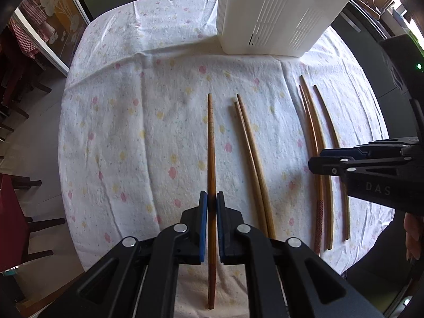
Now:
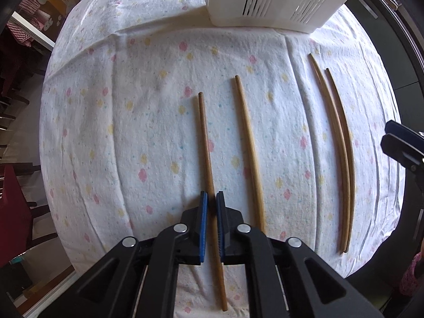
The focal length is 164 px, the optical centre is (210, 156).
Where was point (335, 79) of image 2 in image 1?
[322, 93]
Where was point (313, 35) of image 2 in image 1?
[302, 58]
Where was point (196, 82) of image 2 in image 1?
[215, 98]
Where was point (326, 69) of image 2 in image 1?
[314, 86]
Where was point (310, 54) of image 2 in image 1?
[301, 75]
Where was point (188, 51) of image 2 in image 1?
[207, 74]
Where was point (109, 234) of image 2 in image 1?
[133, 231]
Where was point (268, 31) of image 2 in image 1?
[268, 58]
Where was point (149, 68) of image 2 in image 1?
[175, 86]
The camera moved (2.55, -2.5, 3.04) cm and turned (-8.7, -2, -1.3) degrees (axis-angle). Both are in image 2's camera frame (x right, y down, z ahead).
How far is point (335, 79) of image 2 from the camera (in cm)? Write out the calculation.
In image 1: (322, 93)
Lens distortion: too large to triangulate
Depth ≈ 13.5 cm
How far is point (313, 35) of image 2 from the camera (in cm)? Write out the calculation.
In image 1: (302, 58)
Lens distortion: too large to triangulate
Depth ≈ 13.1 cm
